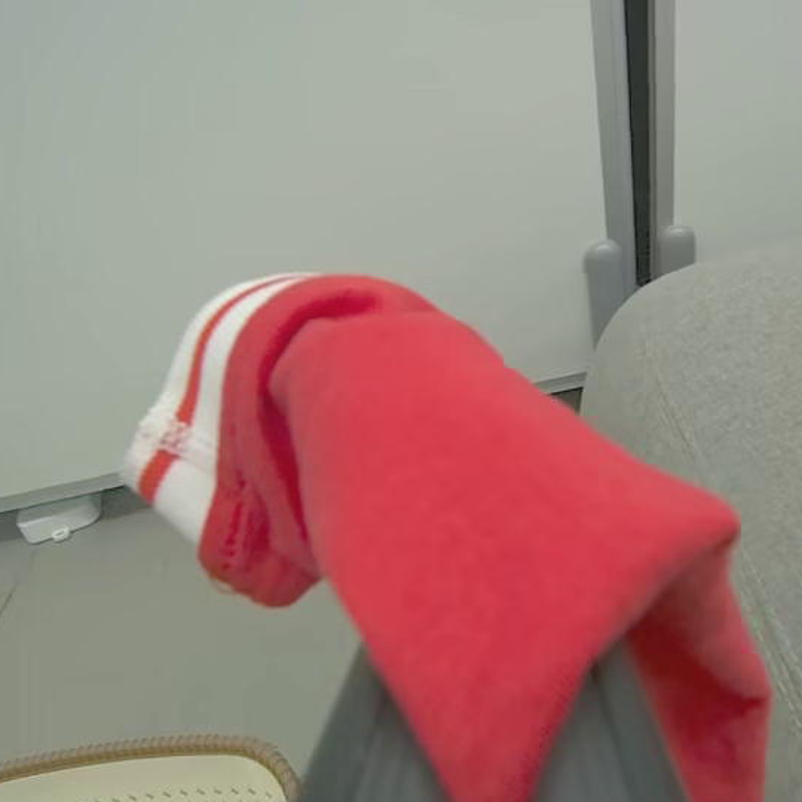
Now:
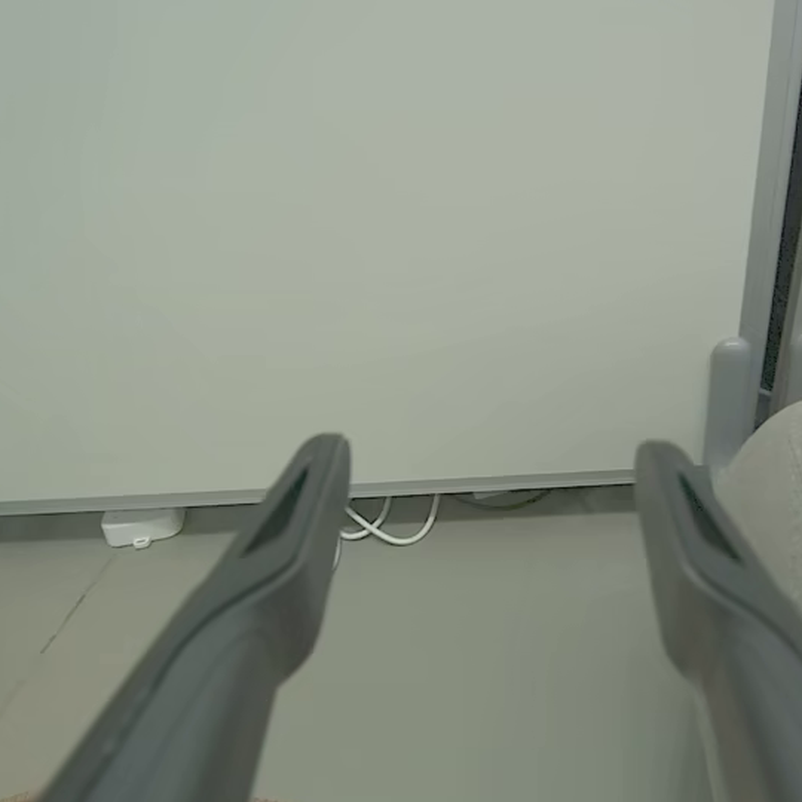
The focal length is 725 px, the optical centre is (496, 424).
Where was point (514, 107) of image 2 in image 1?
[345, 38]
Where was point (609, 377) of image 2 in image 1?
[491, 298]
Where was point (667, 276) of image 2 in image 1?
[528, 190]
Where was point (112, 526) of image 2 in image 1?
[28, 523]
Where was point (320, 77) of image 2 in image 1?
[142, 32]
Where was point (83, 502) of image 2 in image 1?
out of view
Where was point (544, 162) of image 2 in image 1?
[386, 90]
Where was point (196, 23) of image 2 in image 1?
out of view
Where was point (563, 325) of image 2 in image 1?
[437, 253]
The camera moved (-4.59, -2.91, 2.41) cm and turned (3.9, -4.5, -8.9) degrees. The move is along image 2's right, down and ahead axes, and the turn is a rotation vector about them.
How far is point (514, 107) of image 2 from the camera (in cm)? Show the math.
Same point in image 1: (345, 38)
Lens distortion: small
Corrected for the turn = (345, 38) rotated by (-3.9, 4.5, 8.9) degrees = (462, 89)
Disparity in x = 462 - 514 = -52 px
Pixels from centre = 462 - 496 = -34 px
Depth = (focal length * move right - pixels from centre * move ahead) / disparity = (725 * (-4.59) - (-34) * 2.41) / (-52) = (-3327.75 - (-81.94)) / (-52) = -3245.81 / (-52) = 62.4 cm
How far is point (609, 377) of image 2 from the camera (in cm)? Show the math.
Same point in image 1: (491, 298)
Lens distortion: small
Corrected for the turn = (491, 298) rotated by (-3.9, 4.5, 8.9) degrees = (563, 353)
Disparity in x = 563 - 609 = -46 px
Pixels from centre = 563 - 496 = 67 px
Depth = (focal length * move right - pixels from centre * move ahead) / disparity = (725 * (-4.59) - 67 * 2.41) / (-46) = (-3327.75 - 161.47) / (-46) = -3489.22 / (-46) = 75.9 cm
